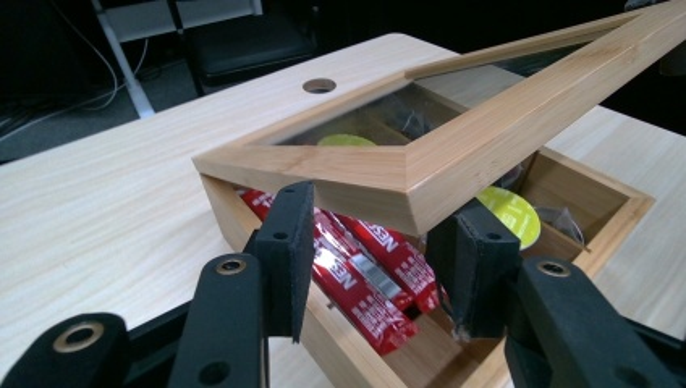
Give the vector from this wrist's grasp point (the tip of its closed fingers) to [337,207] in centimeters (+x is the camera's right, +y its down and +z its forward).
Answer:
(-1.1, -0.3, -0.3)

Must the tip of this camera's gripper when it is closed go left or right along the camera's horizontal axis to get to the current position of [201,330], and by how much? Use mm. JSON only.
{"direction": "left", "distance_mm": 32}

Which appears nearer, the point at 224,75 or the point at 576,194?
the point at 576,194

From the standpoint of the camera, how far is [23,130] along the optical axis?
1.62 metres

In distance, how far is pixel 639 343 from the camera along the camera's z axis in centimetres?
5.0

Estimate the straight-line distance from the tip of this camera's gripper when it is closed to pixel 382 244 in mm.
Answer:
107

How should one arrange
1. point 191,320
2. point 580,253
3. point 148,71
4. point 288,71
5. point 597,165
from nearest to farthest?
point 191,320
point 580,253
point 597,165
point 288,71
point 148,71

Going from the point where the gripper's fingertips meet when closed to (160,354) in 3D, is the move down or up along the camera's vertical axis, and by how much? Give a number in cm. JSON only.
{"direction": "down", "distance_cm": 2.1}

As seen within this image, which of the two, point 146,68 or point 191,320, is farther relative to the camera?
point 146,68

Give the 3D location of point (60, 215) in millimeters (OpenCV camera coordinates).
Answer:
(-273, 21, 337)

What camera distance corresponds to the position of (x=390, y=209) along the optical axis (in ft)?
0.28

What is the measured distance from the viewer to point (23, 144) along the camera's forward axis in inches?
60.33

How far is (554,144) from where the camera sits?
0.40 metres

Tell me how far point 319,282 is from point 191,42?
1277 millimetres

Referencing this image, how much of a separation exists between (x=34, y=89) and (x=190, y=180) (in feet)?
5.70

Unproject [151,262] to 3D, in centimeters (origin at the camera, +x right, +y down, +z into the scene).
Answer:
(-16.2, 5.8, 29.5)

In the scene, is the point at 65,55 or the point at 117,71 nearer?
the point at 65,55

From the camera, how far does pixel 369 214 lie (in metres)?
0.10

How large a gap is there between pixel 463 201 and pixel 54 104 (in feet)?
7.42

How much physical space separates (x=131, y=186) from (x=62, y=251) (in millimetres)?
87

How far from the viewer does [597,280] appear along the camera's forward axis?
0.28 meters

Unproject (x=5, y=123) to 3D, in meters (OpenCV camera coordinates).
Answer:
(-1.584, -0.331, 1.639)

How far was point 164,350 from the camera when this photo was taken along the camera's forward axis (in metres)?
0.06

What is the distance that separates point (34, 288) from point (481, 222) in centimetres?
34.9

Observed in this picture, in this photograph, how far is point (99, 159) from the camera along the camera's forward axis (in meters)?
0.40

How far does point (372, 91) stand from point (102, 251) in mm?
280

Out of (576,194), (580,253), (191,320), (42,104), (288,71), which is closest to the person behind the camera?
(191,320)
